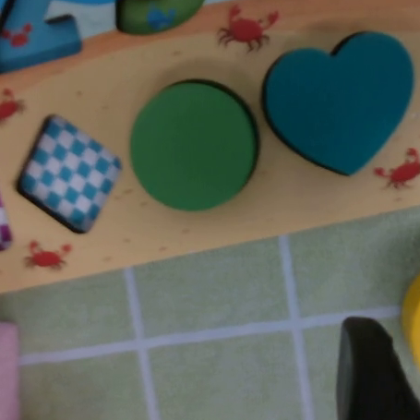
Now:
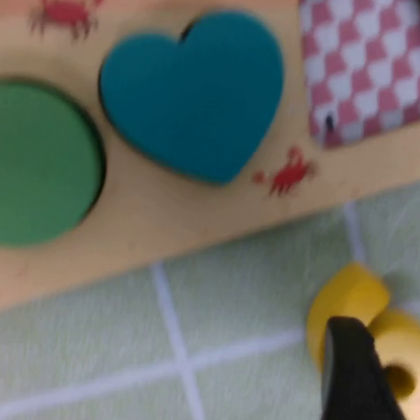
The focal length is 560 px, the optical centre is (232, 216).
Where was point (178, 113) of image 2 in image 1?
[323, 114]
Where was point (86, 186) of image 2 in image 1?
[243, 168]
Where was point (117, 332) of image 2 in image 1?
[247, 289]
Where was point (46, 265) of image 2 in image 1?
[201, 228]
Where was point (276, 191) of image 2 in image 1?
[393, 184]
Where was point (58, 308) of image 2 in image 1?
[203, 265]
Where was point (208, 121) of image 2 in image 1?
[346, 122]
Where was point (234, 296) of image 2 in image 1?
[347, 270]
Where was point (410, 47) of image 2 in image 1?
out of view
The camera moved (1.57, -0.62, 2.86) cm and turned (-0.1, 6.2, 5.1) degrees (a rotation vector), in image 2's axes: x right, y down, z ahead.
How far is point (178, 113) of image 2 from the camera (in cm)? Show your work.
In image 1: (323, 114)
Lens distortion: small
With the camera's turn undone = (323, 114) rotated by (0.1, -6.2, -5.1) degrees = (252, 109)
Disparity in x = 252 − 178 = 74 px
Pixels from centre = 252 − 232 = 20 px
Depth = (focal length × move right − pixels from centre × move ahead) ÷ disparity = (560 × 1.57 − 20 × 2.86) ÷ 74 = (879.2 − 57.2) ÷ 74 = 822 ÷ 74 = 11.1 cm
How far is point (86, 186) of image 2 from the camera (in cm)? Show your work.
In image 1: (243, 168)
Lens distortion: small
With the camera's turn undone = (243, 168) rotated by (0.1, -6.2, -5.1) degrees = (178, 169)
Disparity in x = 178 − 86 = 92 px
Pixels from centre = 178 − 232 = -54 px
Depth = (focal length × move right − pixels from centre × move ahead) ÷ disparity = (560 × 1.57 − (-54) × 2.86) ÷ 92 = (879.2 − (-154.44)) ÷ 92 = 1033.64 ÷ 92 = 11.2 cm
